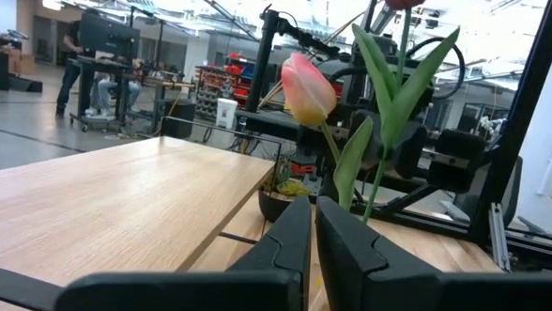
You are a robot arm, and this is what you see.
Operator: depth from camera for point (151, 9)
Measure in centimeters.
Robot: 422.8 centimeters
Operator: At what distance from the camera does point (463, 249) appear? Measure in centimeters.
Robot: 65.9 centimeters
Operator: Give me the range from the camera to point (178, 47). Measure in centimeters.
Robot: 427.0 centimeters
